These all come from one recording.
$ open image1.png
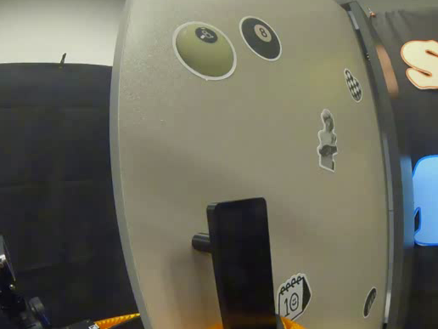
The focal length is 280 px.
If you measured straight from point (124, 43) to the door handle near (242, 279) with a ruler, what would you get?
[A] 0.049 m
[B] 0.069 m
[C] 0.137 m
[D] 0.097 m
C

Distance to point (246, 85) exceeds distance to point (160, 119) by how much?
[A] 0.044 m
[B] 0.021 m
A

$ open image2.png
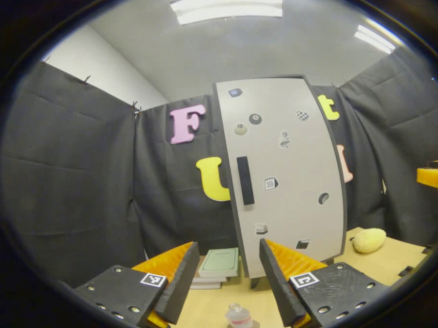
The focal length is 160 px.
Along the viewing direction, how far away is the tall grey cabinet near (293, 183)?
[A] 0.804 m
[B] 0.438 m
B

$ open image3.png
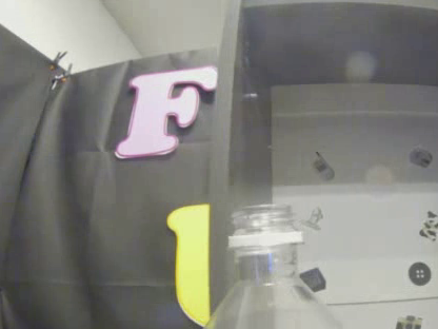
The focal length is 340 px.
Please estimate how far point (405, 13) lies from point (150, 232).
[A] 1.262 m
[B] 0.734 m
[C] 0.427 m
B

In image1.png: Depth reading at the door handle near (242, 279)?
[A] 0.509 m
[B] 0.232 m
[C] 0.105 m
C

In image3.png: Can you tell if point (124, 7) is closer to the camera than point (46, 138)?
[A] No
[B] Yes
A

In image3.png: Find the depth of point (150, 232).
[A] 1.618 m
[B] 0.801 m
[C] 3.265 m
B

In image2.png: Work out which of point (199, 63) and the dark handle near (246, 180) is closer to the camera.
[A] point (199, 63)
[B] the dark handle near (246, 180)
B

